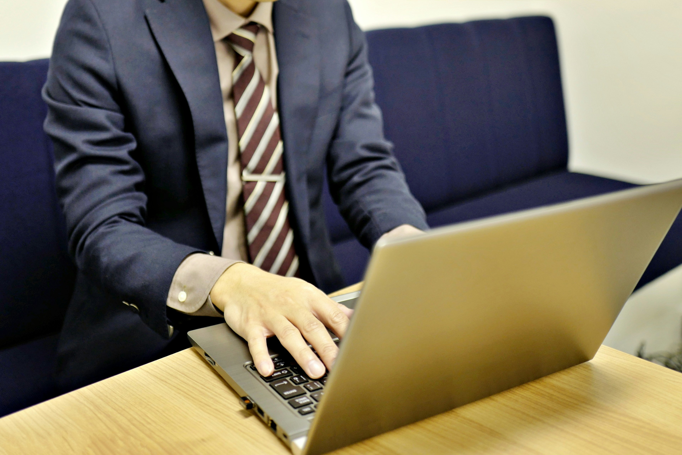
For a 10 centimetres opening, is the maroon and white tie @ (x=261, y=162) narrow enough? Yep.
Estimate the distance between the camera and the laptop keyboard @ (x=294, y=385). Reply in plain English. Measured from the camera, the laptop keyboard @ (x=294, y=385) is 95.7 centimetres away.
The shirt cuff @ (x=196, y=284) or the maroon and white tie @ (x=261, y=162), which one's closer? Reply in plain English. In this photo, of the maroon and white tie @ (x=261, y=162) and the shirt cuff @ (x=196, y=284), the one closer to the camera is the shirt cuff.
